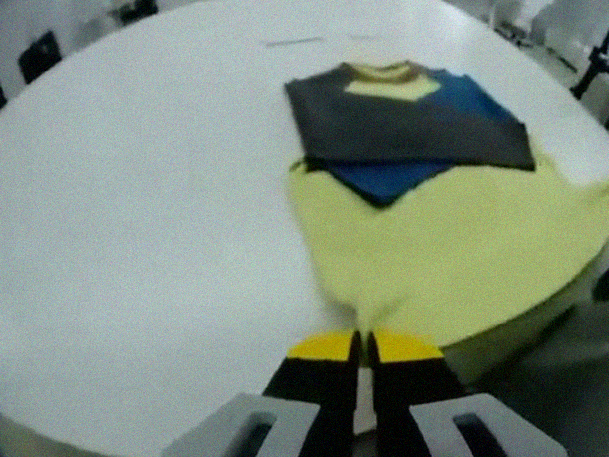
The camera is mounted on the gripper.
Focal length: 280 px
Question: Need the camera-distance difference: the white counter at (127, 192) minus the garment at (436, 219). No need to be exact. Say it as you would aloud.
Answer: Four centimetres.

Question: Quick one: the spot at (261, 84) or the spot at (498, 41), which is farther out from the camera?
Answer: The spot at (498, 41).

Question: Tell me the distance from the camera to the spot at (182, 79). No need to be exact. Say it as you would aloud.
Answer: Forty centimetres.

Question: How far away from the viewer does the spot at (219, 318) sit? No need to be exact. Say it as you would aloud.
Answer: Twenty-one centimetres.

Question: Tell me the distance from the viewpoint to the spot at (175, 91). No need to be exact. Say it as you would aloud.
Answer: Thirty-eight centimetres.

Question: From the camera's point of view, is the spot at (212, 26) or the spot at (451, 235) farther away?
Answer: The spot at (212, 26).

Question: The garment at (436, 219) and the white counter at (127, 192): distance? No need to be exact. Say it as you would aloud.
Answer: Thirty-four centimetres.

